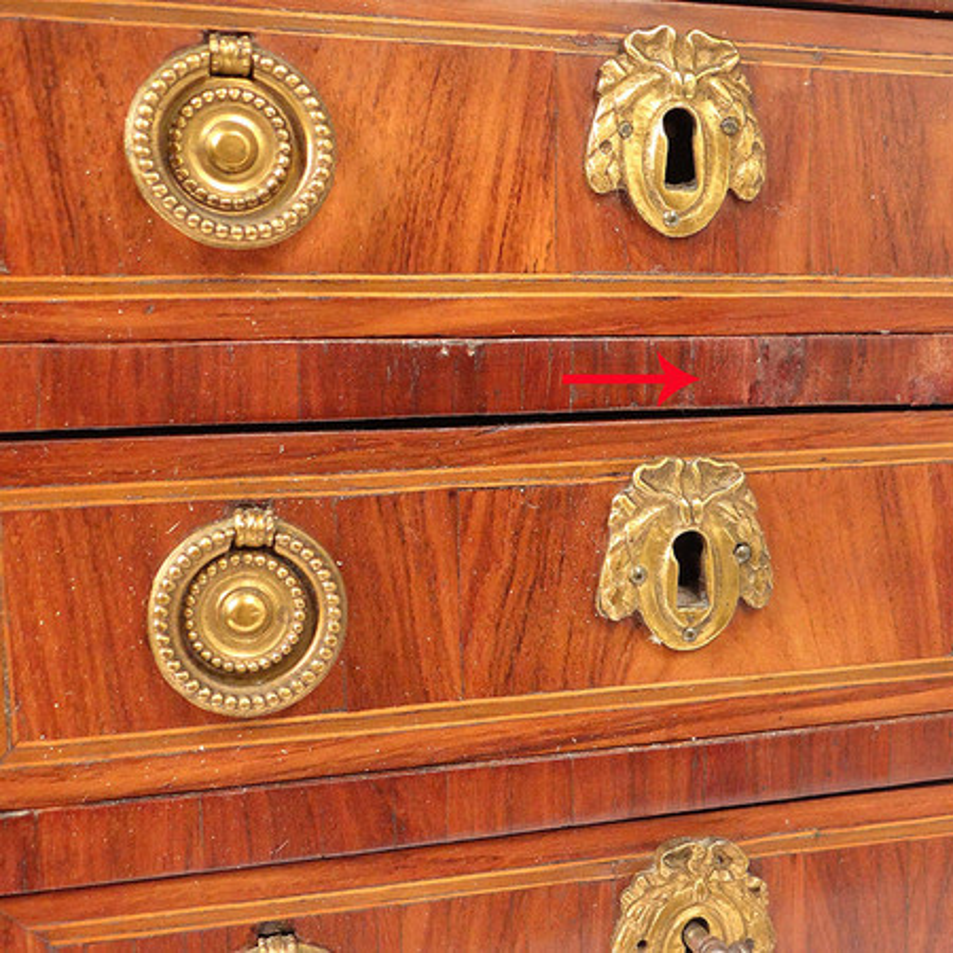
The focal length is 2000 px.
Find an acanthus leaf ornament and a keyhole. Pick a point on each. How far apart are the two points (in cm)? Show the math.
Acanthus leaf ornament: at (676, 130), depth ≈ 53.7 cm
Keyhole: at (680, 149), depth ≈ 54.0 cm
Difference in the image plane ≈ 0.5 cm
Depth difference = 54.0 - 53.7 = 0.3 cm
Distance = sqrt(difference in the image plane^2 + depth difference^2) = sqrt(0.5^2 + 0.3^2) = 0.6 cm
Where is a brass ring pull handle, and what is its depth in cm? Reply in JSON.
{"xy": [229, 145], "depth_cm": 48.5}
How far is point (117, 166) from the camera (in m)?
0.484
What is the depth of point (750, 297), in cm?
53.3
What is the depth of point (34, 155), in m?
0.479
